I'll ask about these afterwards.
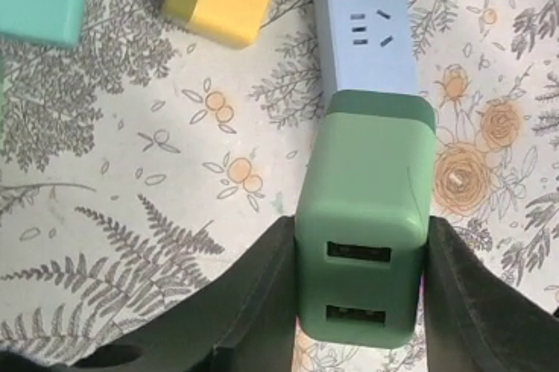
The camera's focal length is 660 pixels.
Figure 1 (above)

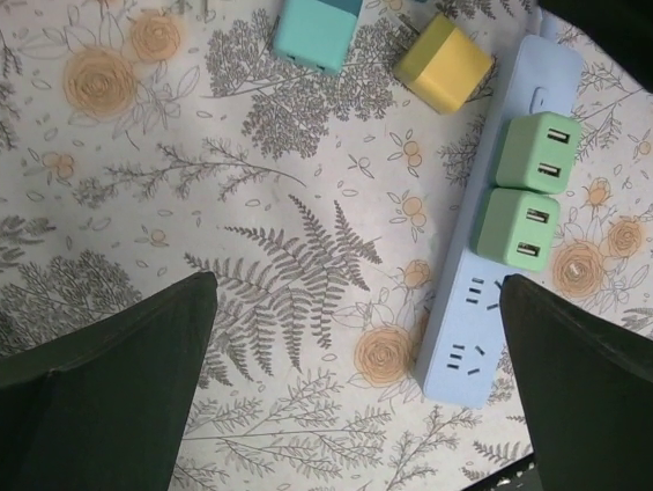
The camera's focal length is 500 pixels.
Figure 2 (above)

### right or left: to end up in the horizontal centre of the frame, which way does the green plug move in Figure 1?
Left.

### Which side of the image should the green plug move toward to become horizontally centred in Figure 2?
Left.

